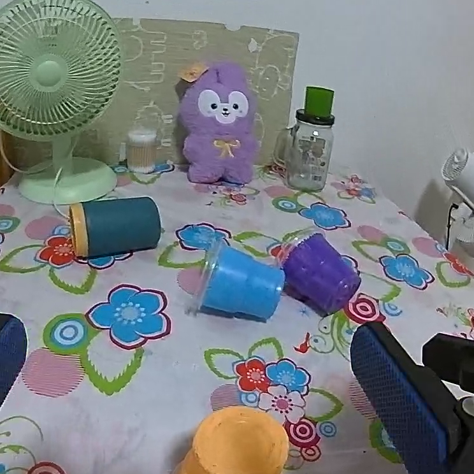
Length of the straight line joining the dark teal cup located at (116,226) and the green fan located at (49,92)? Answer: 204 mm
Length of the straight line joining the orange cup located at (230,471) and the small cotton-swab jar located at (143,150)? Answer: 617 mm
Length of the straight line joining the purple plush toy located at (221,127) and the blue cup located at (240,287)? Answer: 375 mm
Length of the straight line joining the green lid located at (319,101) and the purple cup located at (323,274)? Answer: 370 mm
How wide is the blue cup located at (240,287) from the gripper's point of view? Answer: 80 mm
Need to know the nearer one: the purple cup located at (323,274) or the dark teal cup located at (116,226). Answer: the purple cup
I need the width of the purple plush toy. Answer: 135 mm
